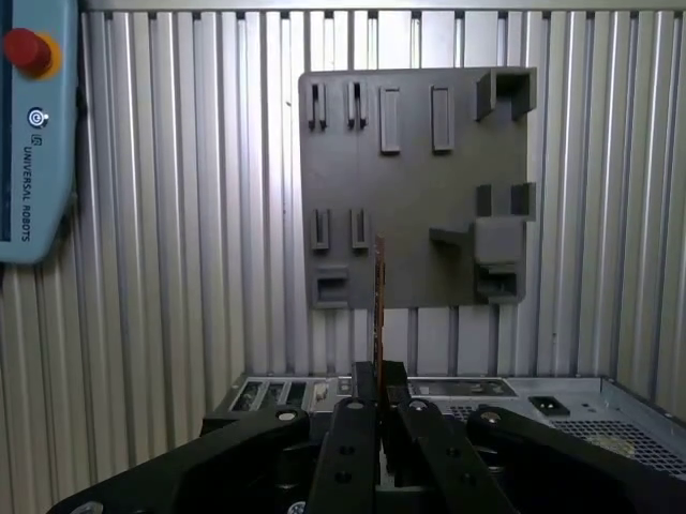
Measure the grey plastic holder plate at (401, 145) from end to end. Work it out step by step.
Actual size ≈ 21.5 cm
Edges: (416, 69), (423, 306)
Size in pixels = √((423 − 416)² + (306 − 69)²) = 237 px
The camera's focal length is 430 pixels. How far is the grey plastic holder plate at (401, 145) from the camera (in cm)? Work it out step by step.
Depth = focal length × actual size / size in pixels = 430 × 21.5 / 237 = 39.0 cm
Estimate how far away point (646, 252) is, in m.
0.399
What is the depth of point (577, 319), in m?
0.406
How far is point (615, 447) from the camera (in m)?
0.308
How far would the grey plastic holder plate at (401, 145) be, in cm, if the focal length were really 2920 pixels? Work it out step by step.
Depth = focal length × actual size / size in pixels = 2920 × 21.5 / 237 = 264.9 cm
